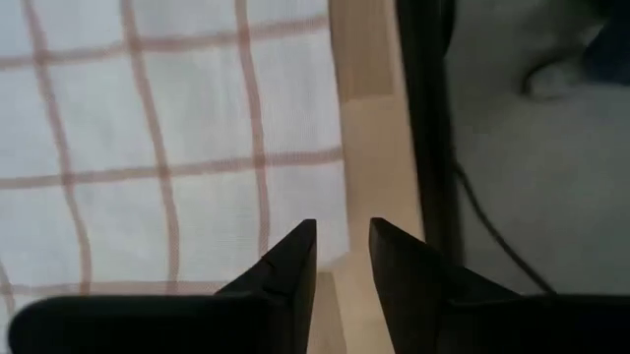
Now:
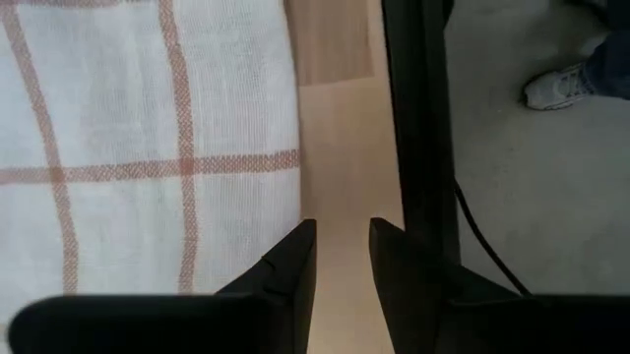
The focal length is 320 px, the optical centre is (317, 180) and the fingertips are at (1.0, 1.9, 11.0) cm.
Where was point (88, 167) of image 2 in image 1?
[185, 164]
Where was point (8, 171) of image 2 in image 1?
[127, 169]
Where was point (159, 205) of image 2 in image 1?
[239, 192]
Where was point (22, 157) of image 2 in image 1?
[137, 158]
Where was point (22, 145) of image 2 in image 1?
[137, 148]
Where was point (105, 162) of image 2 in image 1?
[199, 160]
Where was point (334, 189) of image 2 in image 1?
[368, 180]
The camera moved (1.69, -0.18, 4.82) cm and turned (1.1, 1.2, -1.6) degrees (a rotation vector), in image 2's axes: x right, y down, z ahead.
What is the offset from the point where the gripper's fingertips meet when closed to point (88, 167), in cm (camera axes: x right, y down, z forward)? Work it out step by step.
In image 1: (185, 164)
Lens distortion: small
With the camera's turn undone = (185, 164) rotated by (-1.1, -1.2, 1.6) degrees = (178, 166)
Parallax in x = 178 - 88 = 90 px
Pixels from centre = 178 - 317 = -139 px
Depth = (focal length × move right - pixels from centre × move ahead) / parallax = (320 × 1.69 - (-139) × 4.82) / 90 = (540.8 - (-669.98)) / 90 = 1210.78 / 90 = 13.5 cm
Right of the camera = (x - centre x) × depth / focal length = (88 - 317) × 13.5 / 320 = -9.7 cm
Down from the camera = (y - centre y) × depth / focal length = (167 - 180) × 13.5 / 320 = -0.5 cm
Offset = (right, down, depth) - fingertips = (-9.7, -0.5, 13.5) - (1.0, 1.9, 11.0) = (-10.7, -2.4, 2.5) cm
Would the fingertips close on that exact spot? no
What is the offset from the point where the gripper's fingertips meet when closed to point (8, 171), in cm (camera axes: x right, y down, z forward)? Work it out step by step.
In image 1: (127, 169)
Lens distortion: small
With the camera's turn undone = (127, 169) rotated by (-1.1, -1.2, 1.6) degrees = (118, 170)
Parallax in x = 118 - 8 = 110 px
Pixels from centre = 118 - 317 = -199 px
Depth = (focal length × move right - pixels from centre × move ahead) / parallax = (320 × 1.69 - (-199) × 4.82) / 110 = (540.8 - (-959.18)) / 110 = 1499.98 / 110 = 13.6 cm
Right of the camera ≈ -13.3 cm
Down from the camera ≈ -0.4 cm
Offset = (right, down, depth) - fingertips = (-13.3, -0.4, 13.6) - (1.0, 1.9, 11.0) = (-14.3, -2.3, 2.6) cm
Would the fingertips close on that exact spot? no
